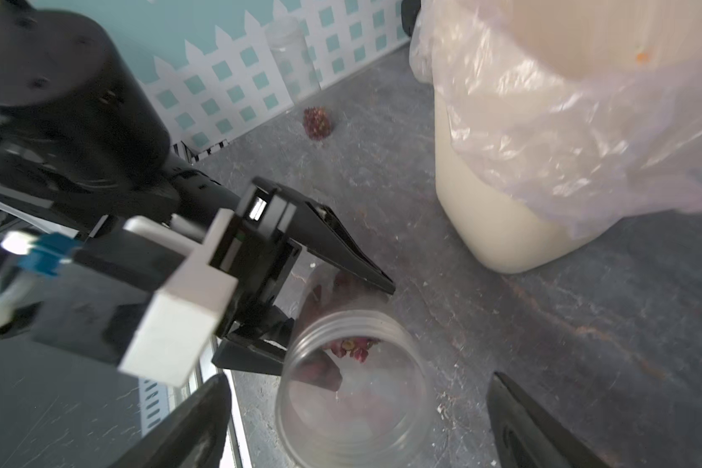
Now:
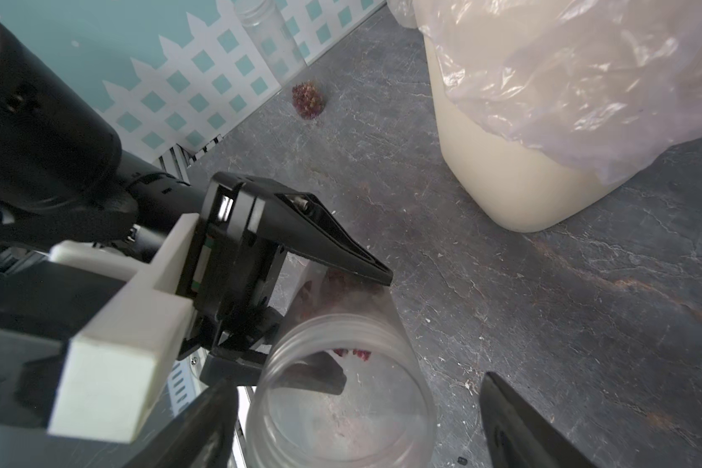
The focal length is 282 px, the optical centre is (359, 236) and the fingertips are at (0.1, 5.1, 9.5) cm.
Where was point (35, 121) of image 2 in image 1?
[117, 114]
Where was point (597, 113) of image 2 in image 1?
[570, 184]
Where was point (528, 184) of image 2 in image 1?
[511, 231]
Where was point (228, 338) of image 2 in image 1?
[239, 327]
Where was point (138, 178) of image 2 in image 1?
[179, 172]
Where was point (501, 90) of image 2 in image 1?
[499, 152]
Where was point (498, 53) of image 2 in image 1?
[498, 122]
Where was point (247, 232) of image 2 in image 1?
[276, 231]
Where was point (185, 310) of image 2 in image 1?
[233, 286]
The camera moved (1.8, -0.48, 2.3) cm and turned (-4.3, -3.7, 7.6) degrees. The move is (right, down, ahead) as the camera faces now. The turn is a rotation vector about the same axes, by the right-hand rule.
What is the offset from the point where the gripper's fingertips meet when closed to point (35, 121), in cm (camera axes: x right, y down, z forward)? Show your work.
Match in image 1: (117, 114)
Lens distortion: small
Corrected for the turn = (117, 114) rotated by (4.3, 3.7, -7.6) degrees = (126, 127)
Shift in x = 126 - 35 = 91 px
Pixels from centre = 126 - 359 = -233 px
Depth = (focal length × move right - pixels from centre × move ahead) / shift = (282 × 1.8 - (-233) × 2.3) / 91 = (507.6 - (-535.9)) / 91 = 1043.5 / 91 = 11.5 cm
Right of the camera ≈ -13.3 cm
Down from the camera ≈ -4.3 cm
Offset = (right, down, depth) - fingertips = (-13.3, -4.3, 11.5) - (0.1, 5.1, 9.5) = (-13.4, -9.4, 2.0) cm
Would the fingertips close on that exact spot? no
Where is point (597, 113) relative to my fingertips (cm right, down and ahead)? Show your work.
Match in image 1: (570, 184)
Lens distortion: small, but non-square pixels can throw off triangulation
Estimated depth ≈ 10.9 cm
Right of the camera ≈ 9.2 cm
Down from the camera ≈ -4.4 cm
Offset = (right, down, depth) - fingertips = (9.2, -4.4, 10.9) - (0.1, 5.1, 9.5) = (9.1, -9.5, 1.4) cm
Would the fingertips close on that exact spot? no
